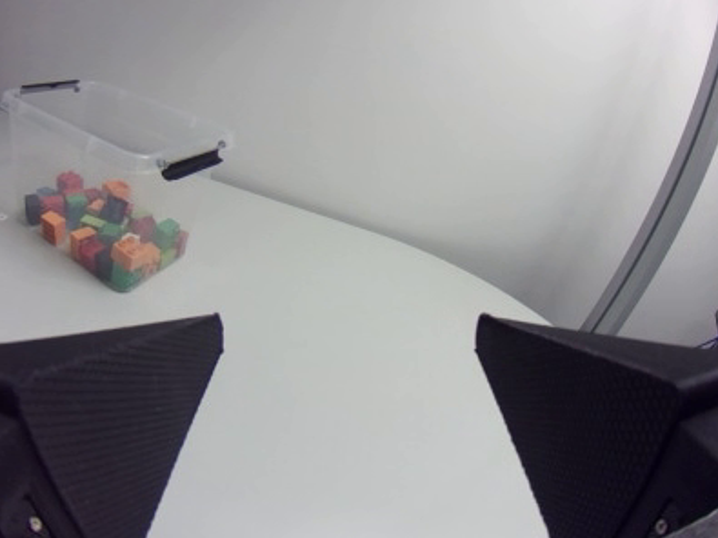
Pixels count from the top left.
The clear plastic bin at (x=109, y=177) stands 18 cm high.
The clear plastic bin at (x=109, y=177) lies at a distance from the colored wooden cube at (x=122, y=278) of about 12 cm.
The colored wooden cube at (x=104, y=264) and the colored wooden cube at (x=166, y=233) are 8 cm apart.
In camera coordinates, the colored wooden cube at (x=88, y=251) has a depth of 41 cm.
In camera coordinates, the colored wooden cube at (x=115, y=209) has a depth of 37 cm.
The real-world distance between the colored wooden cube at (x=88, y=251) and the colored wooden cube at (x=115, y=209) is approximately 9 cm.
